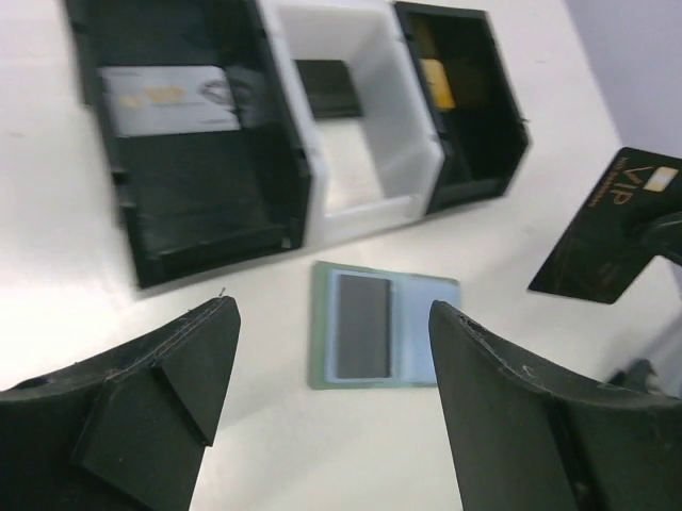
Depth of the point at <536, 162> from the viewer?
That's 0.522 m.

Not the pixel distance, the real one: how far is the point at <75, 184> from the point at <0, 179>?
Close to 0.040 m.

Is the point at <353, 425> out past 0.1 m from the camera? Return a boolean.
true

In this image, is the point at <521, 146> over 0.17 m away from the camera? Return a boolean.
true

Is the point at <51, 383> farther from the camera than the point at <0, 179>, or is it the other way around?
The point at <0, 179> is the farther one.

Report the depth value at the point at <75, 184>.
I'd estimate 0.281 m.

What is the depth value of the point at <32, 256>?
About 0.262 m from the camera.

